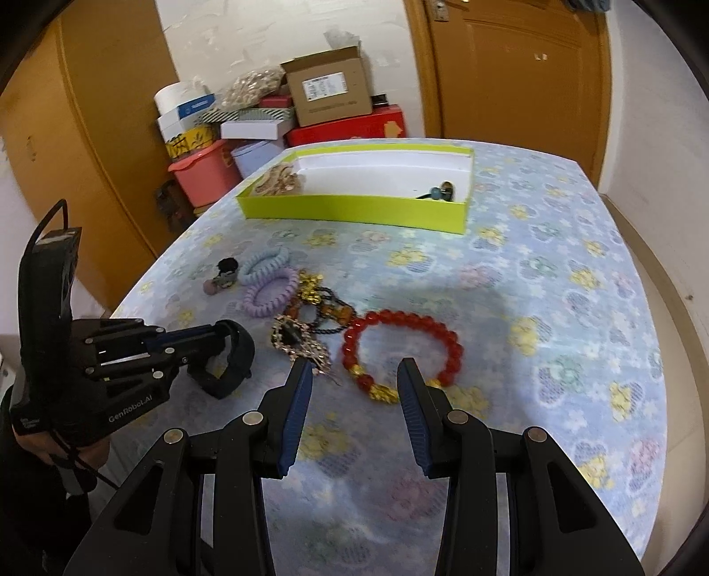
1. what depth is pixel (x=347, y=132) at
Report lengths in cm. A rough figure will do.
78
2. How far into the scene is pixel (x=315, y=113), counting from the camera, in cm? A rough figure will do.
74
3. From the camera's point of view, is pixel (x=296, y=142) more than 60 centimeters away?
yes
